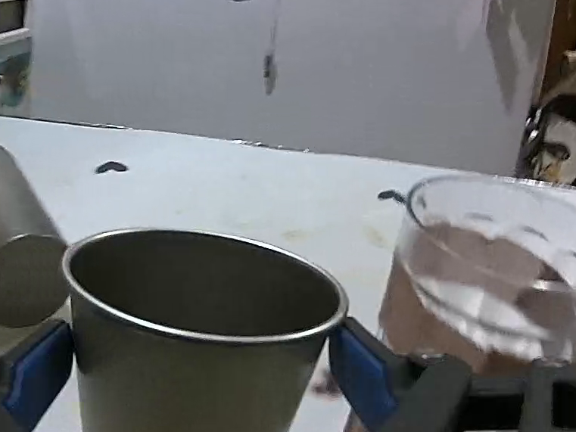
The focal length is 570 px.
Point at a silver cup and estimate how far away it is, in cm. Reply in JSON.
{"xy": [178, 402], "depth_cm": 11.1}
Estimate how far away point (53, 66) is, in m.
1.199
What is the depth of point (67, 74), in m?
1.199
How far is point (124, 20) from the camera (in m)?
1.136
